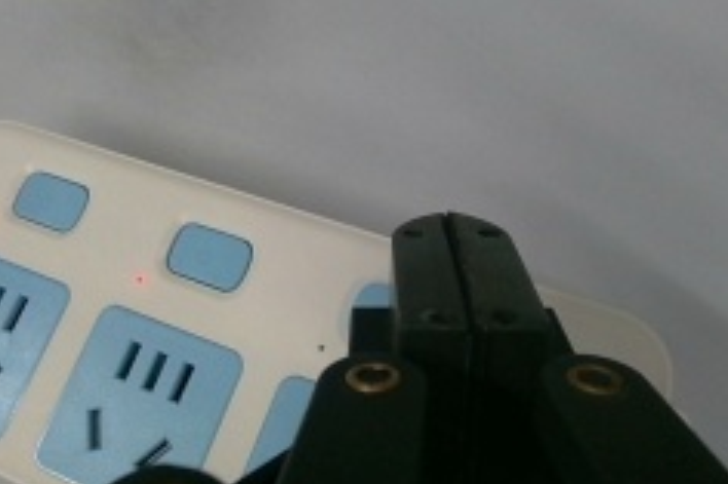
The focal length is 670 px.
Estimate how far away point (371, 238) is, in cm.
13.4
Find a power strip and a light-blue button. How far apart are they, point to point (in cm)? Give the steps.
Power strip: pixel (100, 331), depth ≈ 13.7 cm
Light-blue button: pixel (50, 201), depth ≈ 15.0 cm
Difference across the image ≈ 3.1 cm
Depth difference = 15.0 − 13.7 = 1.3 cm
Distance = √(difference across the image² + depth difference²) = √(3.1² + 1.3²) = 3.4 cm
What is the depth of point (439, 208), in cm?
16.4
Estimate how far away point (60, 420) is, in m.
0.13
